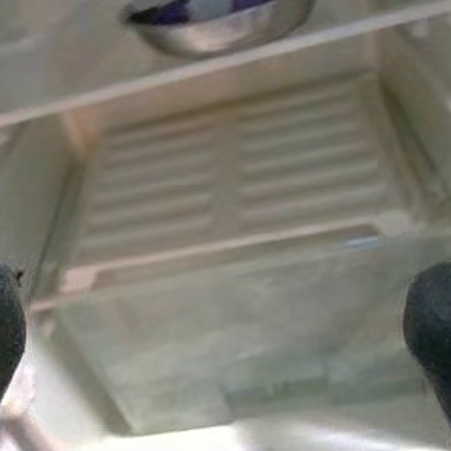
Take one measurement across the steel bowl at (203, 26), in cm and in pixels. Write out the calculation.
Actual size ≈ 11.9 cm
Endpoints: (139, 36), (310, 11)
Apparent size = √((310 − 139)² + (36 − 11)²) = 173 px
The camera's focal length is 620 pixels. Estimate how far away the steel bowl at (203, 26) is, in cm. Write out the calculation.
Depth = focal length × actual size / apparent size = 620 × 11.9 / 173 = 42.6 cm
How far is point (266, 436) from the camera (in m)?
0.672
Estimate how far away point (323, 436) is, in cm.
65.4
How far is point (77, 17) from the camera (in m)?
0.449
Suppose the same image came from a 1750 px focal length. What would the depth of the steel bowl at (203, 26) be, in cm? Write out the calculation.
Depth = focal length × actual size / apparent size = 1750 × 11.9 / 173 = 120.4 cm
